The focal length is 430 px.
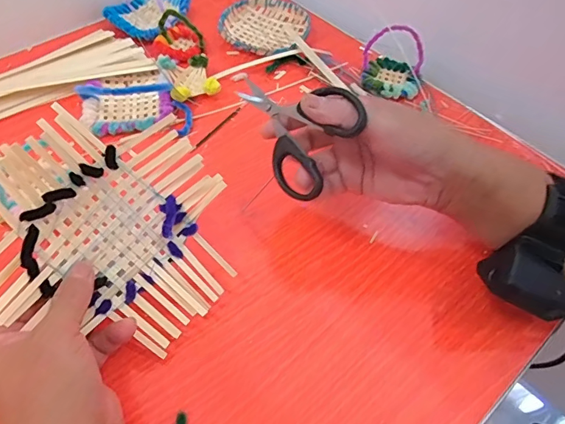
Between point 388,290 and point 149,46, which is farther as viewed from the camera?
point 149,46

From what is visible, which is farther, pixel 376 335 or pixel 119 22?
pixel 119 22

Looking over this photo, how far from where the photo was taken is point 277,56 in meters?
0.503

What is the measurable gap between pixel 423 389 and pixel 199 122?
0.320m

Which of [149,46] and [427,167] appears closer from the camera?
[427,167]

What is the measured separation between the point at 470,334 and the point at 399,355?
60 mm

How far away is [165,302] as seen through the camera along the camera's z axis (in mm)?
310

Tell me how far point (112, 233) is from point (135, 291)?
0.044 meters

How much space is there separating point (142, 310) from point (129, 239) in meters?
0.051

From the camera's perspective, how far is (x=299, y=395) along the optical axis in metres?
0.303

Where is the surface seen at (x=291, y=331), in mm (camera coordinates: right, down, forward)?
(6, 89, 326)

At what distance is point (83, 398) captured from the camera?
8.73 inches

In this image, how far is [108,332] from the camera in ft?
0.920

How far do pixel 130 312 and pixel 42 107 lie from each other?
26.6 centimetres

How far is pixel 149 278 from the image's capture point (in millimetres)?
309

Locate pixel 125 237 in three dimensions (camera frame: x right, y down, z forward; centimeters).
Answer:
(-11.3, 1.9, 30.6)

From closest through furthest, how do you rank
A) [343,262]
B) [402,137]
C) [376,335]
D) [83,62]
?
[402,137] < [376,335] < [343,262] < [83,62]

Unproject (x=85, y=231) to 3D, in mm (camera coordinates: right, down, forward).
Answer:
(-136, 13, 293)

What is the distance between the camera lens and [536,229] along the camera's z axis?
31.0 centimetres

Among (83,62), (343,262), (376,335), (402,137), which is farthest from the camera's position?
(83,62)

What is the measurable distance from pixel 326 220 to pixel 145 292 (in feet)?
0.546

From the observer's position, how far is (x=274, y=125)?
326 millimetres

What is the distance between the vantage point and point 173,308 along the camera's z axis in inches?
12.22
